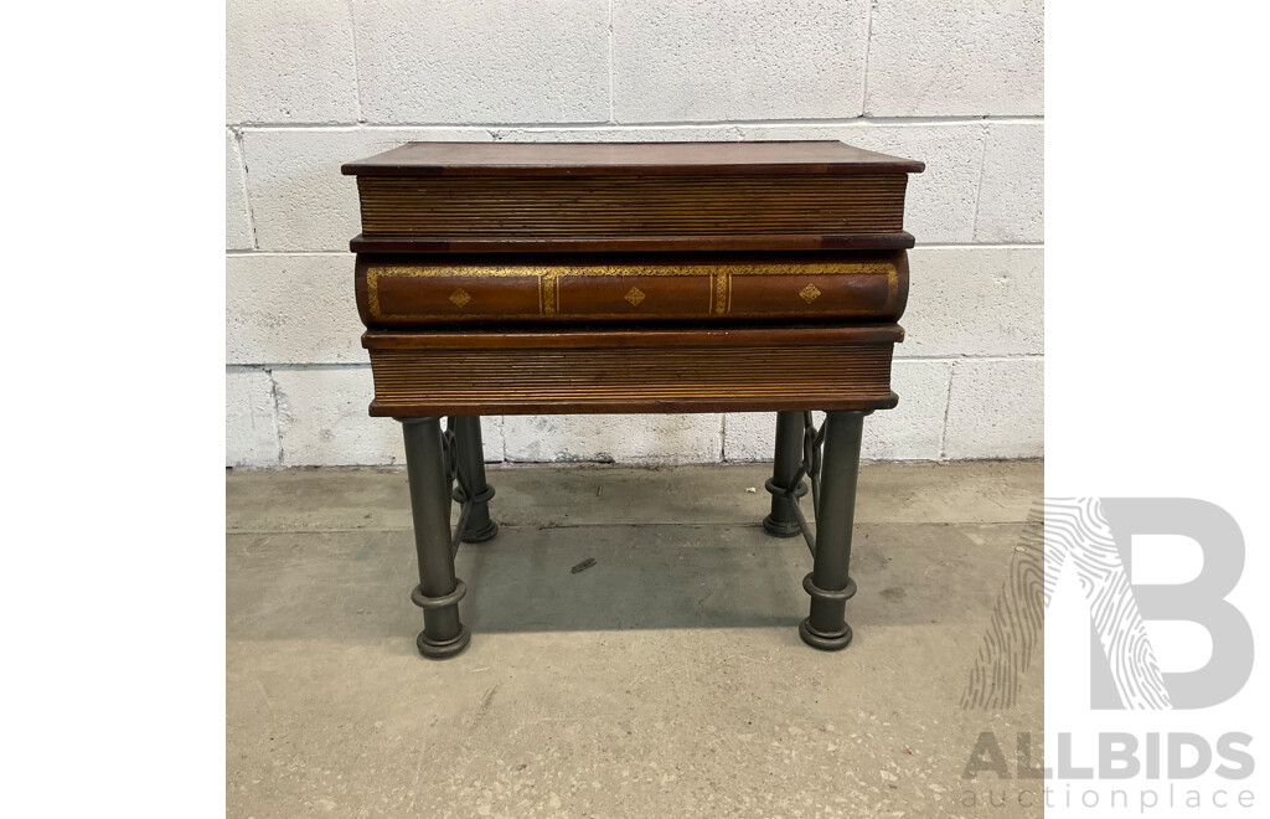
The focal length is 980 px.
How much does the leather bound book form at (628, 288) measure along its longest side?
1. 27 cm
2. 59 cm
2
What does the book form side table at (633, 315) measure across?
1. 58 cm
2. 98 cm
1
Can you measure the leather bound book form at (628, 288) to the wooden table top at (626, 160)?
1. 14 cm
2. 8 cm
3. 26 cm
4. 46 cm
1
Quick question, how long is the ribbed wooden panel at (631, 205)?
1. 13 cm
2. 35 cm
3. 21 cm
4. 57 cm
4
What distance separates the ribbed wooden panel at (631, 205) from the camera?
1. 72 cm
2. 213 cm
3. 104 cm
4. 148 cm
3
